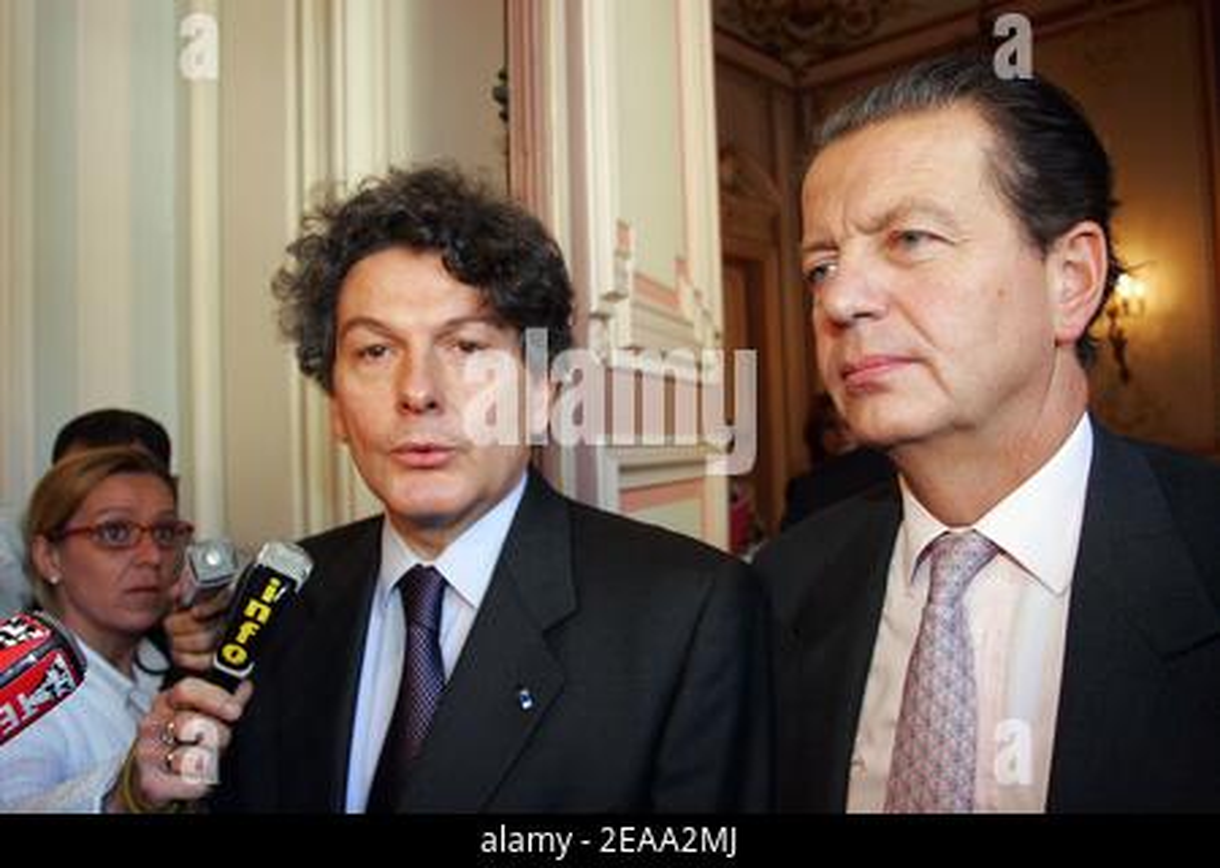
Q: distance between the spot at pixel x=218, y=210 and the wall sconce lamp near x=1123, y=318?
(a) 11.32 m
(b) 7.31 m
(c) 3.04 m
(d) 4.71 m
Answer: c
Check the photo: how much farther is the wall sconce lamp near x=1123, y=318 than the spot at pixel x=218, y=210?
(a) 3.68 m
(b) 1.43 m
(c) 2.29 m
Answer: c
Judging from the image, how far is the eyeglasses near x=134, y=533 from the spot at pixel x=253, y=340?
(a) 0.51 m
(b) 0.33 m
(c) 0.79 m
(d) 1.22 m
Answer: b
Tell me which of the eyeglasses and the spot at pixel x=1020, y=514 is more distant from the lens.
(a) the spot at pixel x=1020, y=514
(b) the eyeglasses
Answer: b
